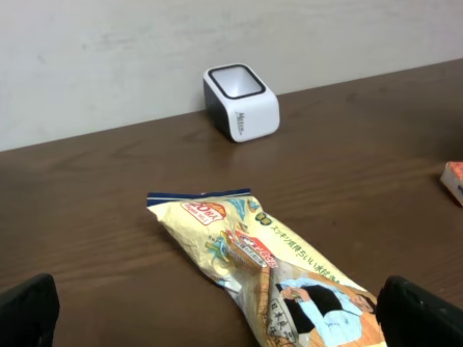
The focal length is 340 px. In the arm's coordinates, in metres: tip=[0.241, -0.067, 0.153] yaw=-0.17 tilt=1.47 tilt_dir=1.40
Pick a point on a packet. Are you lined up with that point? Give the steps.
Packet: at (308, 309)
Where the gripper would land if it went straight down: below the picture
Offset right in the picture ≈ 0.052 m
Offset up in the picture ≈ 0.067 m
Picture right, in the arm's axes = (cos(yaw), sin(yaw)) = (cos(-0.17), sin(-0.17)) = (0.986, -0.169)
Picture up, in the arm's axes = (-sin(yaw), cos(yaw)) = (0.169, 0.986)
Move = offset right × picture right + offset up × picture up = 0.052 × (0.986, -0.169) + 0.067 × (0.169, 0.986) = (0.063, 0.057) m
New position = tip + move = (0.241, -0.067) + (0.063, 0.057) = (0.304, -0.010) m
Distance to move = √(0.063² + 0.057²) = 0.085 m
Lined up (within 0.02 m)? 0.085 ≥ 0.02, so no
